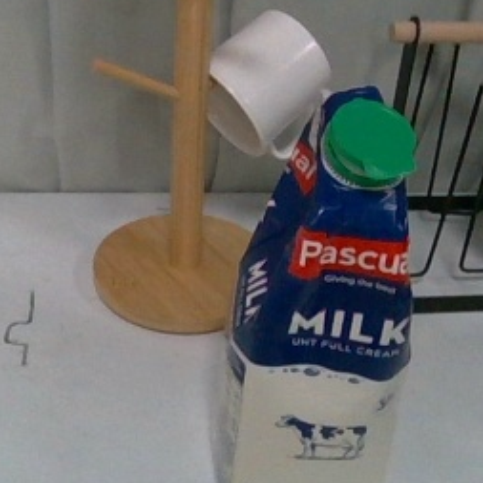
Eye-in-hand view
Which is it in the photo: is the green cap at (x=369, y=138) up or down from the wooden mug tree? Answer: up
With the wooden mug tree as the goal, is the required motion of the green cap at (x=369, y=138) to the left or to the right in the image? Answer: left
If a person carried the wooden mug tree to the green cap at (x=369, y=138), would they be moving it farther from the camera or closer to the camera? Answer: closer
is the green cap at (x=369, y=138) less than 0.05 m across Answer: yep
